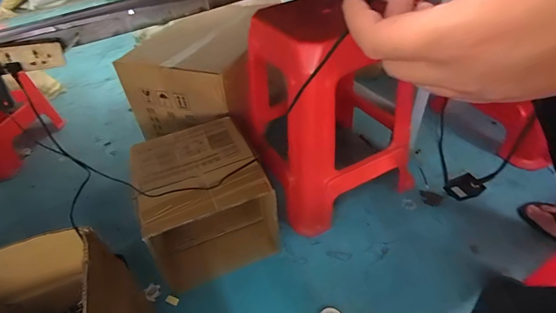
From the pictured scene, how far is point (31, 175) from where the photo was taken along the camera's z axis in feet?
3.62

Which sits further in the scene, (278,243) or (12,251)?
(278,243)

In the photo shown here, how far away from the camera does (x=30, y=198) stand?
105.1cm

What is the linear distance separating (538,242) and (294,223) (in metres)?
0.53

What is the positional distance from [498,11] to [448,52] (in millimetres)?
24

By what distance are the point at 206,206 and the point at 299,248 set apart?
290 mm

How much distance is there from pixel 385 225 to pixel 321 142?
0.28 m

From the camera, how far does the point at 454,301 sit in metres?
0.70

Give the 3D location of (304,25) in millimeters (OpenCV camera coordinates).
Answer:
(56, -286, 734)

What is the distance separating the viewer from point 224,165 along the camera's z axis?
0.74 m

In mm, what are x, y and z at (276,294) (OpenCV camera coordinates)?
(-5, 315, 747)

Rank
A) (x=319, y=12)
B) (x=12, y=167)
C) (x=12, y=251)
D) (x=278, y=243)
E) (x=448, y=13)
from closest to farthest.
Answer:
1. (x=448, y=13)
2. (x=12, y=251)
3. (x=319, y=12)
4. (x=278, y=243)
5. (x=12, y=167)

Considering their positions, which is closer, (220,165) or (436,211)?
(220,165)

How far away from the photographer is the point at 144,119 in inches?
42.56

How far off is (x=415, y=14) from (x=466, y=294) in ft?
2.38

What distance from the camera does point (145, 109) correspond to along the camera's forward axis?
3.408ft

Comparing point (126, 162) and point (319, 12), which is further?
point (126, 162)

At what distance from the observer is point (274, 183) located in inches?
32.51

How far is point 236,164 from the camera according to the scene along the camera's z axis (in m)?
0.75

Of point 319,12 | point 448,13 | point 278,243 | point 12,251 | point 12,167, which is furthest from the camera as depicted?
point 12,167

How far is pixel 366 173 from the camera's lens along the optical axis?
2.637ft

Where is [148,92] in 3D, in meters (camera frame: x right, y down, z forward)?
(-0.386, -0.189, 0.973)

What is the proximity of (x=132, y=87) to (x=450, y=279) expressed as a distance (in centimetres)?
97.6
